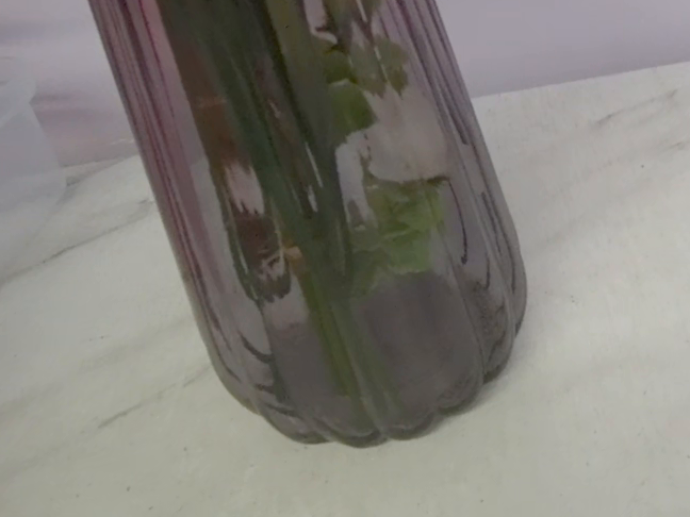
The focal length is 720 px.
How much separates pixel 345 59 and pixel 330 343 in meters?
0.077

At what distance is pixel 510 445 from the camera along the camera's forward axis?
219 millimetres

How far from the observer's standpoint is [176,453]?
0.849ft

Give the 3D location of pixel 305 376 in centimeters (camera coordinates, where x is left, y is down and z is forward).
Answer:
(1.0, 3.5, 23.9)

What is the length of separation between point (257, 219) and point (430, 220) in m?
0.048

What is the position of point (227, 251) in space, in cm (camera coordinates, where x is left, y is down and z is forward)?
(3.0, -0.1, 22.5)

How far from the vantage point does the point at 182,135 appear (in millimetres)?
207

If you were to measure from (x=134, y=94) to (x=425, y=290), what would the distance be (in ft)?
0.290

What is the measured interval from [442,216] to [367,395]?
5.7 cm

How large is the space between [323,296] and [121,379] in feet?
0.355

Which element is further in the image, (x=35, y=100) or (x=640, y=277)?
(x=35, y=100)

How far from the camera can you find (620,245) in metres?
0.282

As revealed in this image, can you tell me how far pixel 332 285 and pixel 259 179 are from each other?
0.113ft

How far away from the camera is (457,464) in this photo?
0.719ft

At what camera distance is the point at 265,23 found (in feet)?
0.646

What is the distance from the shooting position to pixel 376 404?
9.10 inches

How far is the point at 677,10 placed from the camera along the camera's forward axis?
1.319 feet

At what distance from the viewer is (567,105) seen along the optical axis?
0.387 meters

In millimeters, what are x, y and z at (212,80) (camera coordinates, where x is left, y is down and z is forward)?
(29, -40, 200)
